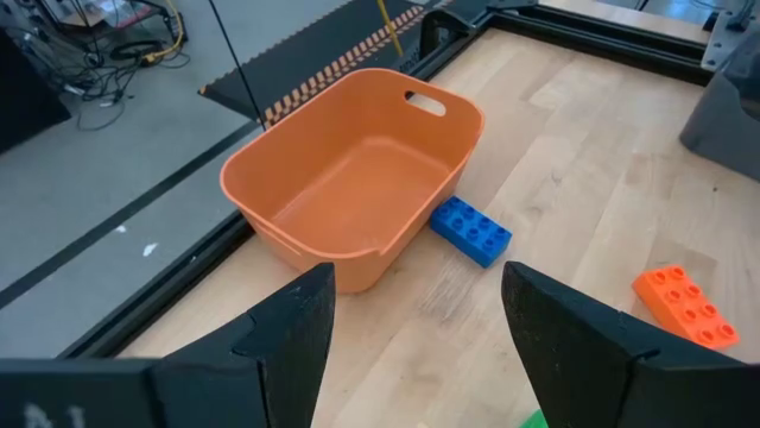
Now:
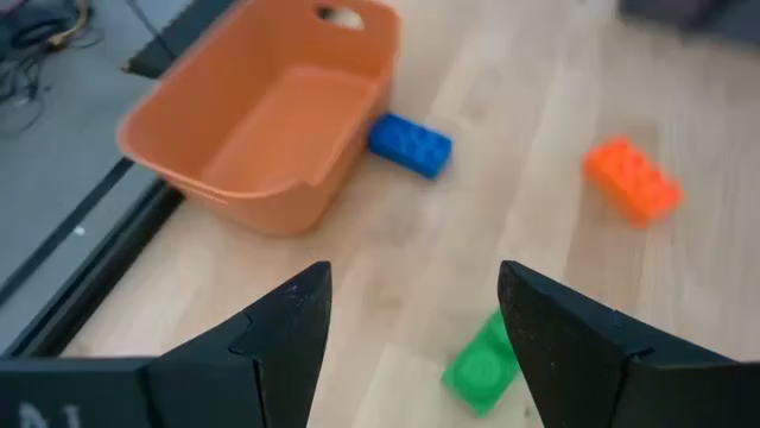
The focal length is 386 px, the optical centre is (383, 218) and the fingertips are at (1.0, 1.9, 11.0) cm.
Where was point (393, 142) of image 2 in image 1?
[455, 224]
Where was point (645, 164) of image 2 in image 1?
[700, 297]
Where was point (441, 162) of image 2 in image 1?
[498, 253]
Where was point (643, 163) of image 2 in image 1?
[697, 296]
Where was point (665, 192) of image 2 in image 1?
[719, 331]
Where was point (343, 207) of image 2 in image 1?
[397, 277]
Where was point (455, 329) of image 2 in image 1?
[489, 423]
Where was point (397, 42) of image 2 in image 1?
[476, 137]
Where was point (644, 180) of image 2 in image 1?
[697, 313]
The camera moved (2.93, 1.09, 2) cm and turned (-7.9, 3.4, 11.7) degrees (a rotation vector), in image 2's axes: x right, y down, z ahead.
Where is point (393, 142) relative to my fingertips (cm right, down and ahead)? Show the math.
Same point in image 1: (455, 224)
Lens distortion: small
Corrected for the turn = (455, 224) rotated by (7.9, -3.4, -11.7) degrees = (427, 159)
Disparity in x = 427 - 393 = 34 px
Pixels from centre = 427 - 383 = 44 px
Depth = (focal length * move right - pixels from centre * move ahead) / disparity = (386 * 2.93 - 44 * 2) / 34 = (1130.98 - 88) / 34 = 1042.98 / 34 = 30.7 cm
Right of the camera = (x - centre x) * depth / focal length = (393 - 383) * 30.7 / 386 = 0.8 cm
Down from the camera = (y - centre y) * depth / focal length = (142 - 218) * 30.7 / 386 = -6.0 cm
From the fingertips = (right, down, depth) - fingertips = (0.8, -6.0, 30.7) - (1.0, 1.9, 11.0) = (-0.2, -7.9, 19.7) cm
Is that point where the fingertips would close? no
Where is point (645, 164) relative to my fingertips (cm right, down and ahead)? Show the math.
Same point in image 1: (700, 297)
Lens distortion: small
Corrected for the turn = (700, 297) rotated by (7.9, -3.4, -11.7) degrees = (665, 181)
Disparity in x = 665 - 645 = 20 px
Pixels from centre = 665 - 383 = 282 px
Depth = (focal length * move right - pixels from centre * move ahead) / disparity = (386 * 2.93 - 282 * 2) / 20 = (1130.98 - 564) / 20 = 566.98 / 20 = 28.3 cm
Right of the camera: about 19.5 cm
Down from the camera: about -4.0 cm
From the fingertips = (right, down, depth) - fingertips = (19.5, -4.0, 28.3) - (1.0, 1.9, 11.0) = (18.5, -5.9, 17.3) cm
Is that point where the fingertips would close? no
